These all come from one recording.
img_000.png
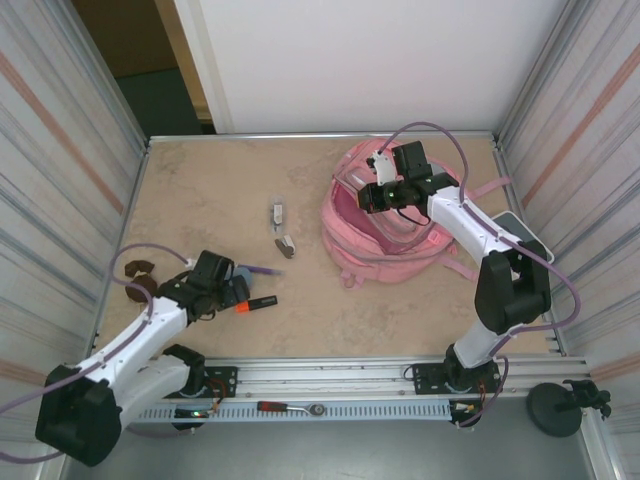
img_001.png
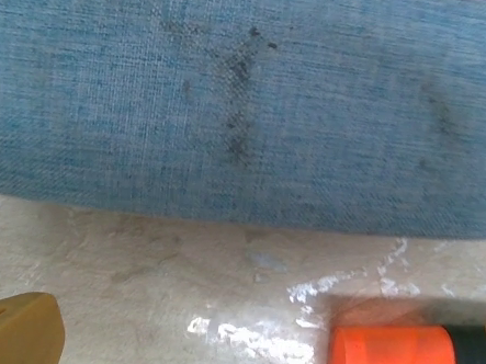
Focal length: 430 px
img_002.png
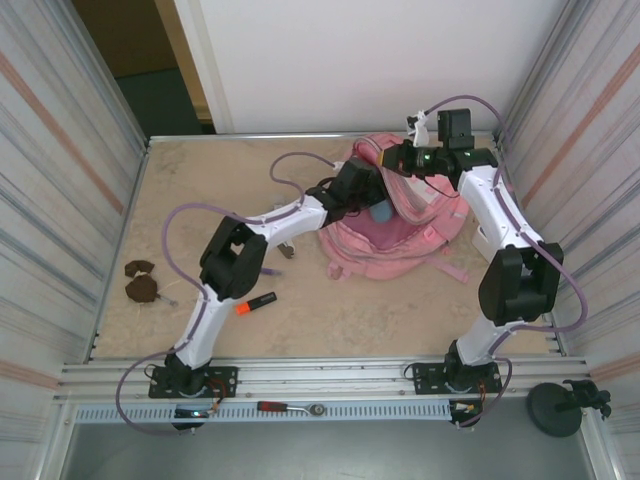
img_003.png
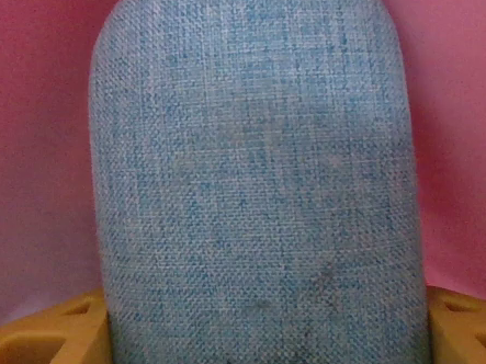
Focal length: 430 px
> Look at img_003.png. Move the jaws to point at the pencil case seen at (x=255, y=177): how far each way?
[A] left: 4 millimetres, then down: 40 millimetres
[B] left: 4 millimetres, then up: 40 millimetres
B
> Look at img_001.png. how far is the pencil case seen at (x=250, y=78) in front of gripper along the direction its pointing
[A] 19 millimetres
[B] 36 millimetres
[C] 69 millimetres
A
